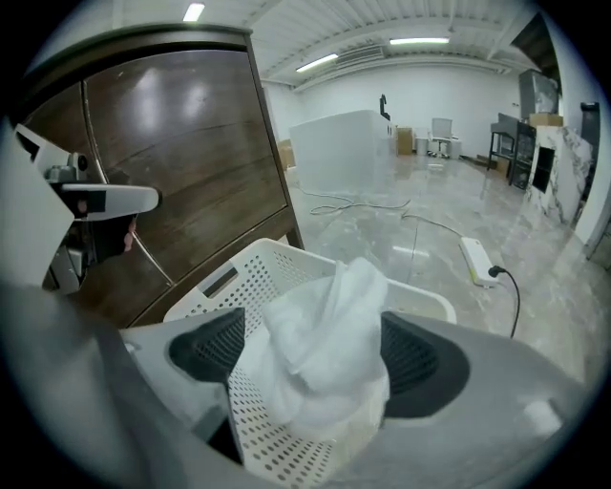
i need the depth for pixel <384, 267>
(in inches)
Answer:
17.2 inches.
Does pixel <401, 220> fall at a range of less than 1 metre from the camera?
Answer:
Yes.
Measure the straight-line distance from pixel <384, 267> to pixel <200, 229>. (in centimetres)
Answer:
51.6 centimetres.
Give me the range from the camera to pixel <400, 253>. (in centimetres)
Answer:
47.0 centimetres.
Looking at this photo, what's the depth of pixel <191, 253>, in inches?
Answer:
10.1 inches.
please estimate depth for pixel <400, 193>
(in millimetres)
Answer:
915 millimetres.
